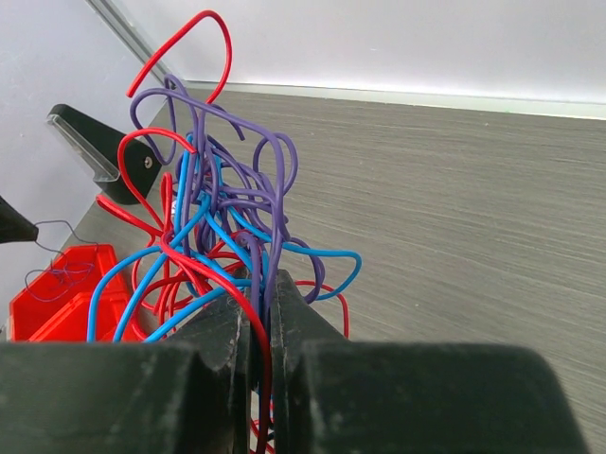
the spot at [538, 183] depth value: 18.0 inches
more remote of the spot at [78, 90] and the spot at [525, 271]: The spot at [78, 90]
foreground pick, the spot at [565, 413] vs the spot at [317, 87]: The spot at [565, 413]
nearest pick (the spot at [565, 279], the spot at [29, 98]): The spot at [565, 279]
